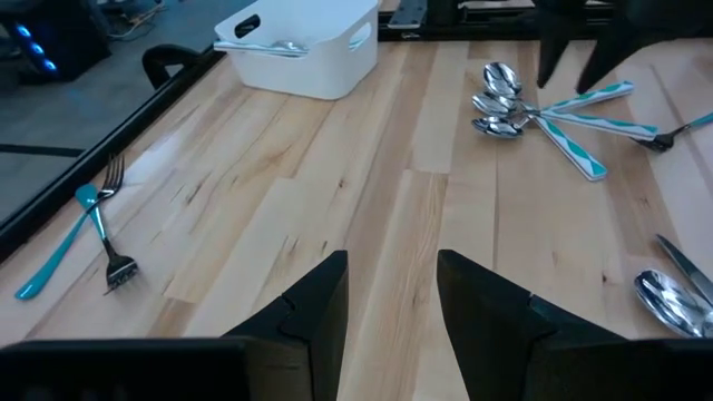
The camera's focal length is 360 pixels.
Robot: what's my move to the fork at [28, 291] in my own frame, on all axes? Answer in inches. Answer in a sentence.
Measured from the fingertips in the gripper frame, the fork at [28, 291] lies 12.0 inches to the left, 4.9 inches down and 6.8 inches forward.

Tell me the gap between the fingertips and the spoon at [682, 310]. Answer in inches. Answer in a sentence.
Measured from the fingertips, the spoon at [682, 310] is 9.2 inches away.

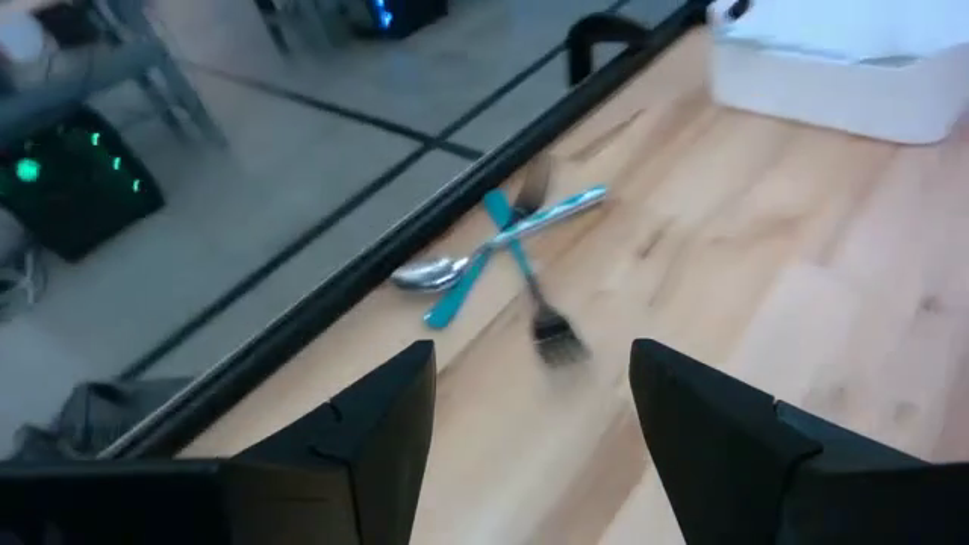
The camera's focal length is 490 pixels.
Tell me the gap between the fingertips and the teal-and-white handle at [591, 197]. Answer in inches. Answer in a sentence.
Measured from the fingertips, the teal-and-white handle at [591, 197] is 11.5 inches away.

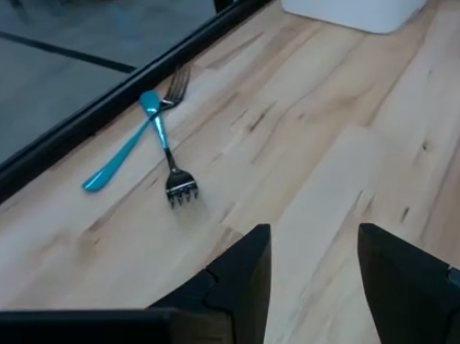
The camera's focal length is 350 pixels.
Tell me the gap between the fingertips and the white bin at [370, 5]. Answer in inches. Answer in a sentence.
Measured from the fingertips, the white bin at [370, 5] is 15.6 inches away.

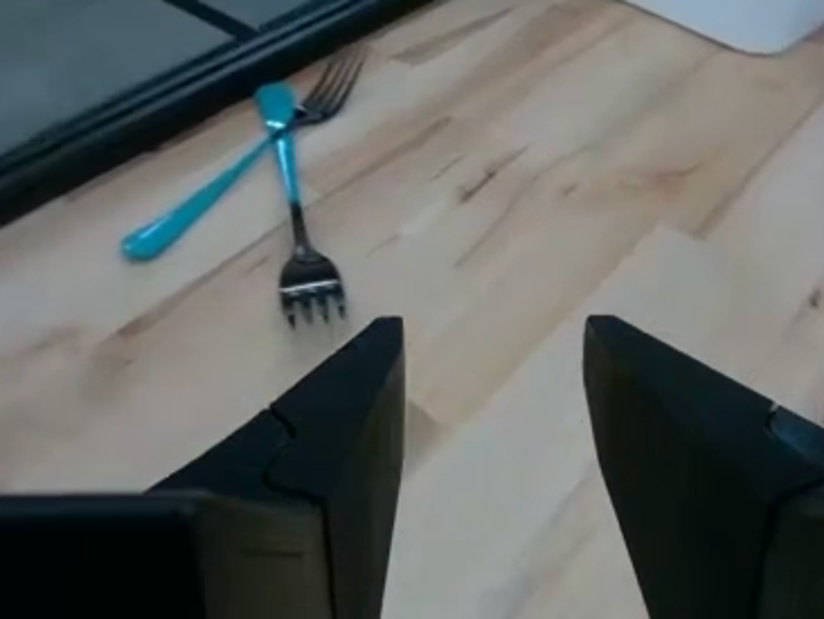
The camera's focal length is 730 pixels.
Tell me the gap between the fingertips and the teal handle at [273, 95]. Answer in inches. Answer in a sentence.
Measured from the fingertips, the teal handle at [273, 95] is 13.1 inches away.

